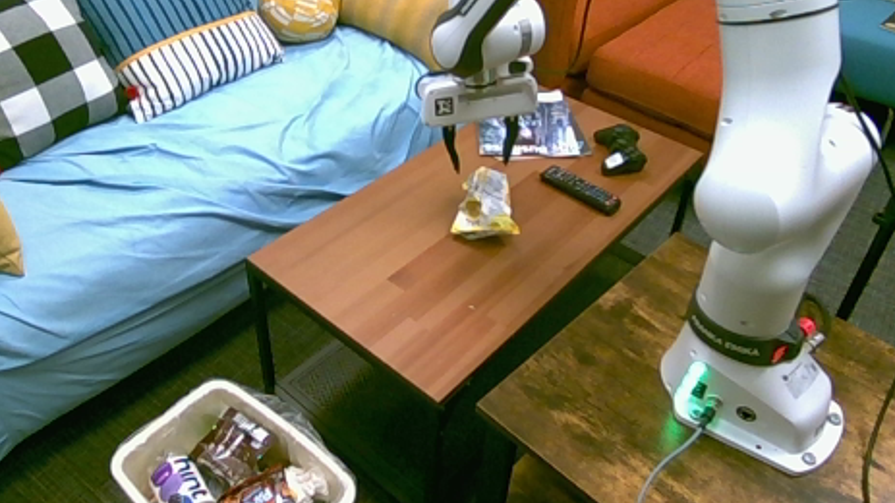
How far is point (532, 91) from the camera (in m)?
1.273
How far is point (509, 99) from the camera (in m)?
1.277
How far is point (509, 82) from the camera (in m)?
1.251
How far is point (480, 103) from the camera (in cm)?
127.2
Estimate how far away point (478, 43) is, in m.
1.053
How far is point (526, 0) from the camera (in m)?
1.124
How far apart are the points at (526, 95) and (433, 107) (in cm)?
15.7
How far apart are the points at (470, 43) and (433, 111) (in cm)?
22.9
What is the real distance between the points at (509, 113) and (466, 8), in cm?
29.6
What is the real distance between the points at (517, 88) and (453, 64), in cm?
22.0
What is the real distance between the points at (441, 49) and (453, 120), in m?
0.211
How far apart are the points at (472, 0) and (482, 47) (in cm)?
7.2
